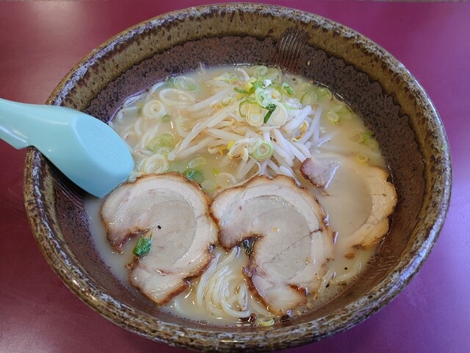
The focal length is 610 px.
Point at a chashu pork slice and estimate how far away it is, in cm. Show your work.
Position in the image: (277, 237)
Edges: (249, 182), (306, 298)
Apparent size = √((306 - 249)² + (298 - 182)²) = 129 px
Actual size ≈ 6.2 cm
Depth = focal length × actual size / apparent size = 610 × 6.2 / 129 = 29.3 cm
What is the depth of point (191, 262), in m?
0.29
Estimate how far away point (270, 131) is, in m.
0.32
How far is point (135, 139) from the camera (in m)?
0.34
